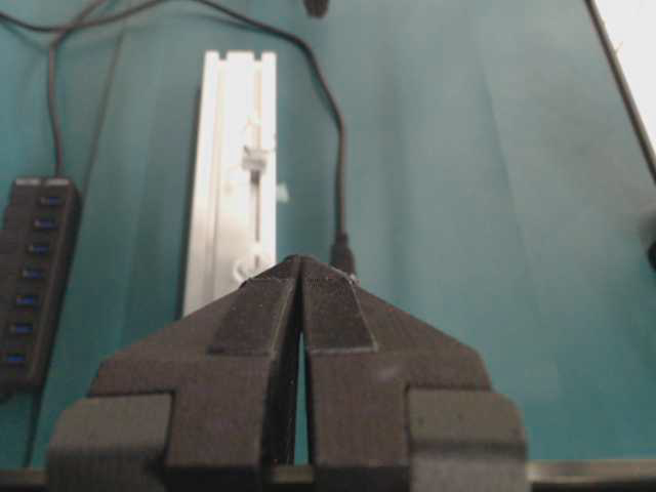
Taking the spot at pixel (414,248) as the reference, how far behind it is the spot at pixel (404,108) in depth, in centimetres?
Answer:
8.6 cm
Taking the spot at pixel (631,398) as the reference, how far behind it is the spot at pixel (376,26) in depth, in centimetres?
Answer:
20.6 cm
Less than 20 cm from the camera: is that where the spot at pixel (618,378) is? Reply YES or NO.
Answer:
NO
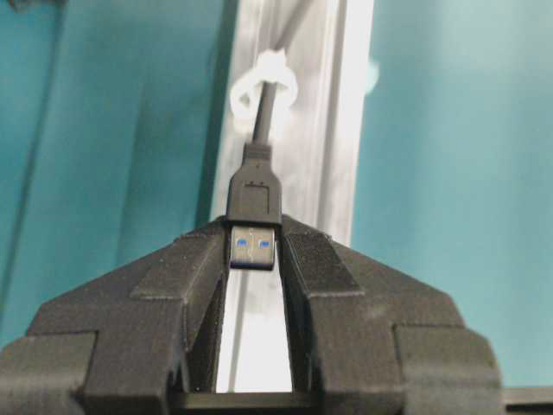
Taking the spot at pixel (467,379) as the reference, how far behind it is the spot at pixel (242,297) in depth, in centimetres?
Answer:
17.0 cm
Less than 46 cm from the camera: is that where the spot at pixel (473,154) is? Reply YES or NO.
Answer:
YES
